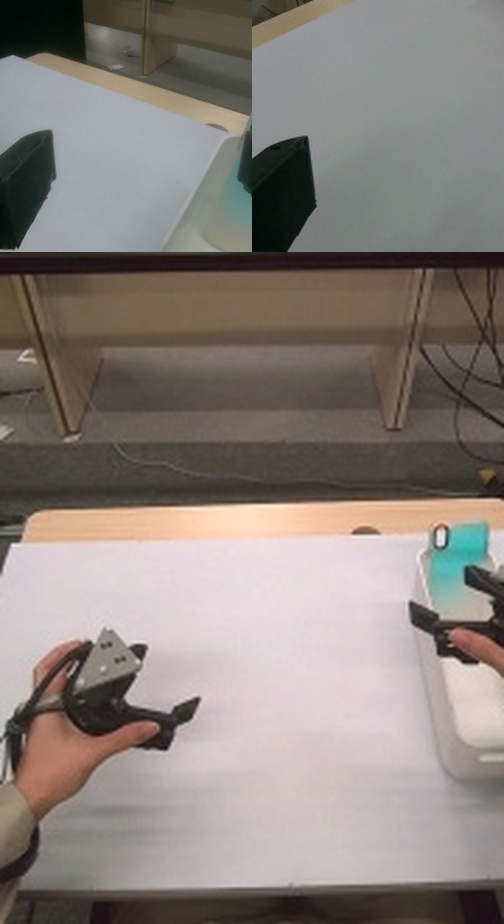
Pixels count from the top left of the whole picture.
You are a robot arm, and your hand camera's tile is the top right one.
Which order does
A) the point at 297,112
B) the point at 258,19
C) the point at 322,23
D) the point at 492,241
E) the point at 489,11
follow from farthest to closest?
the point at 258,19 → the point at 322,23 → the point at 489,11 → the point at 297,112 → the point at 492,241

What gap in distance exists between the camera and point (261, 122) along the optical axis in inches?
10.74

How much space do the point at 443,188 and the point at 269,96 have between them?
189 mm

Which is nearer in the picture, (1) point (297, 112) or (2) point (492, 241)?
(2) point (492, 241)

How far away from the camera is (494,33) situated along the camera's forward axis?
0.320 metres

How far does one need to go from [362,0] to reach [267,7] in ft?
5.750

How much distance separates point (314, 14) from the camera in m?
0.444

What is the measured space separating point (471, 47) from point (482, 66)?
0.119 feet

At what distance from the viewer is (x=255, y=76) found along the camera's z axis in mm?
323

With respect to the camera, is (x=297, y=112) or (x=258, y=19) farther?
(x=258, y=19)

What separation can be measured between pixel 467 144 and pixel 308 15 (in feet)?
1.066

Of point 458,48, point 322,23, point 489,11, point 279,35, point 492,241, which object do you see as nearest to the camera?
point 492,241

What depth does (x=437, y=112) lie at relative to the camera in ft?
0.819

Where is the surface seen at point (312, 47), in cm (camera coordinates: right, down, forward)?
(-7.2, -8.9, 34.9)

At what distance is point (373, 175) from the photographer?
0.708 ft

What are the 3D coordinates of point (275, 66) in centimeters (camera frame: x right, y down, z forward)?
(-10.6, -6.3, 33.2)

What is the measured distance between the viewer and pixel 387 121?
0.252 metres

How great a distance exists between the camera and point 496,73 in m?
0.274

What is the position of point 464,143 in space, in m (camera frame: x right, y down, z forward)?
(0.067, 0.013, 0.223)

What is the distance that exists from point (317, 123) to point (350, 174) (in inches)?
2.51

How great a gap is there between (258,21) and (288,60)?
181.2 centimetres

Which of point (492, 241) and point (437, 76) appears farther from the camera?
point (437, 76)

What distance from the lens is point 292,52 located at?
347mm
